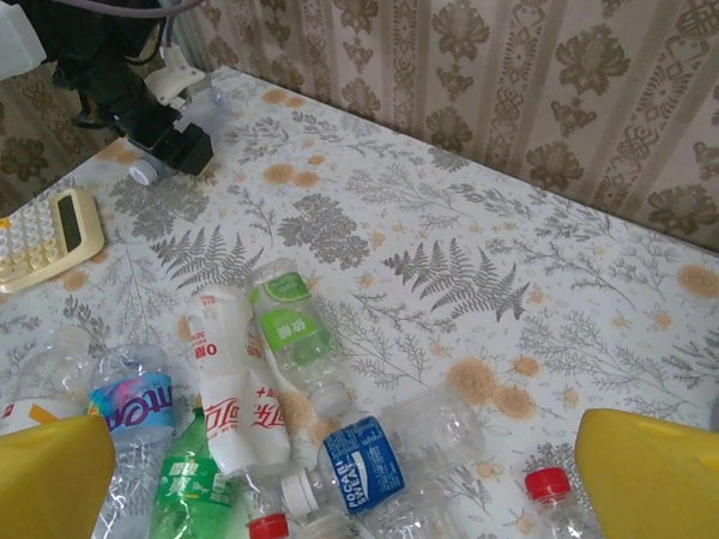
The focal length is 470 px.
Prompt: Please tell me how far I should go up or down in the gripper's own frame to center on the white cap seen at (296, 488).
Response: Down 24.0cm

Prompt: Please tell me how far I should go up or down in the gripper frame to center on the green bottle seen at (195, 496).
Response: Down 24.0cm

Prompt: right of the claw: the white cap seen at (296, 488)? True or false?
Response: False

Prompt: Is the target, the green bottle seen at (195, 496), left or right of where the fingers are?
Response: Left

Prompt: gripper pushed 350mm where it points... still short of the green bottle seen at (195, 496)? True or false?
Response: False

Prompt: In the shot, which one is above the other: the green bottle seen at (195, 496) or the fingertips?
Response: The fingertips

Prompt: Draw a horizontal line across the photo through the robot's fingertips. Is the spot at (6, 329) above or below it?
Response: Above

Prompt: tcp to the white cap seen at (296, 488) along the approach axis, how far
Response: About 18.0cm

